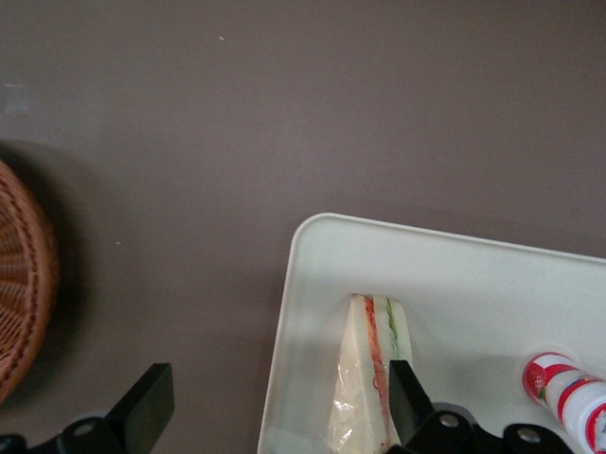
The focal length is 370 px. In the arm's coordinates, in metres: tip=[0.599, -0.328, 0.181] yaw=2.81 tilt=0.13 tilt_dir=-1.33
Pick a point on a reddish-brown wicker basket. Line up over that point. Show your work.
Reddish-brown wicker basket: pixel (28, 245)
Going straight down, the gripper lands at: (305, 276)
Gap right in the image ≈ -0.226 m
Gap up in the image ≈ 0.036 m
Image right, in the arm's axes = (cos(yaw), sin(yaw)) = (cos(2.81), sin(2.81)) = (-0.946, 0.326)
Image up, in the arm's axes = (-sin(yaw), cos(yaw)) = (-0.326, -0.946)
Move = gap right * image right + gap up * image up = -0.226 * (-0.946, 0.326) + 0.036 * (-0.326, -0.946) = (0.202, -0.108) m
Goal = tip + move = (0.599, -0.328) + (0.202, -0.108) = (0.801, -0.436) m
Length of the move = sqrt(0.202^2 + (-0.108)^2) = 0.229 m
Lined up to begin with (within 0.02 m)? 0.229 >= 0.02, so no
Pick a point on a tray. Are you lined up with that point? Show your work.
Tray: pixel (487, 303)
Going straight down, the gripper lands at: (305, 276)
Gap right in the image ≈ 0.166 m
Gap up in the image ≈ -0.025 m
Image right, in the arm's axes = (cos(yaw), sin(yaw)) = (cos(2.81), sin(2.81)) = (-0.946, 0.326)
Image up, in the arm's axes = (-sin(yaw), cos(yaw)) = (-0.326, -0.946)
Move = gap right * image right + gap up * image up = 0.166 * (-0.946, 0.326) + (-0.025) * (-0.326, -0.946) = (-0.149, 0.078) m
Goal = tip + move = (0.599, -0.328) + (-0.149, 0.078) = (0.450, -0.250) m
Length of the move = sqrt((-0.149)^2 + 0.078^2) = 0.168 m
Lined up (within 0.02 m)? 0.168 >= 0.02, so no
